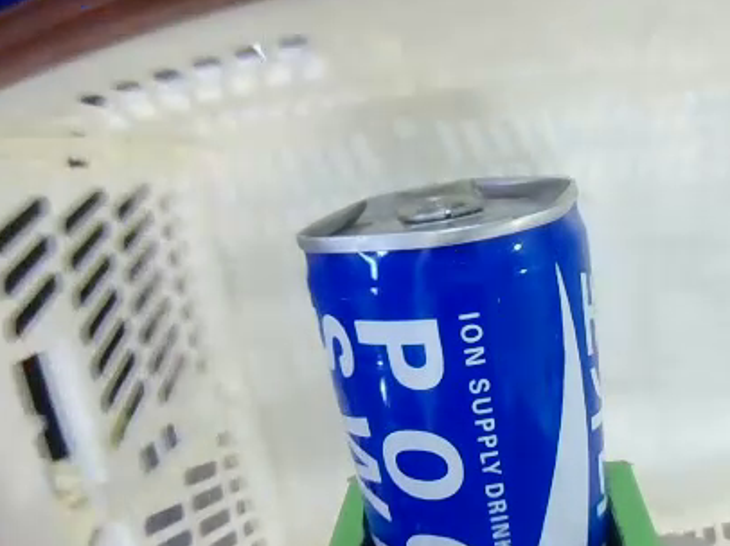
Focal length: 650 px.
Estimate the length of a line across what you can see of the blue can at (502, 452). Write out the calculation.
Actual size ≈ 4.5 cm
Endpoints: (358, 479), (601, 435)
Apparent size = √((601 - 358)² + (479 - 435)²) = 247 px
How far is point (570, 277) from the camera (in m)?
0.104
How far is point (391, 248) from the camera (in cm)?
9.6
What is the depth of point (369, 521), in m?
0.122
